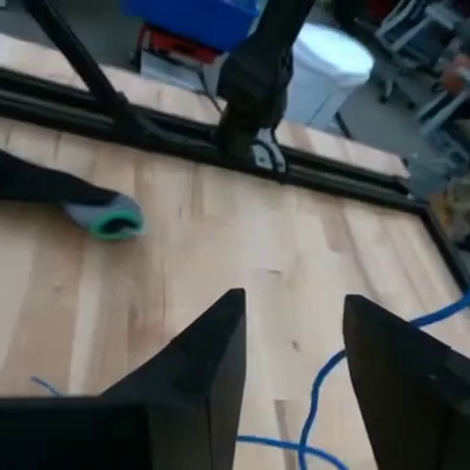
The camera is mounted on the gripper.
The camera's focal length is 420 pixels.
Would the hand remain short of the dark glove following a 20 inches forward move along its axis? (yes/no) No
left shift needed to align gripper with the dark glove? (yes/no) Yes
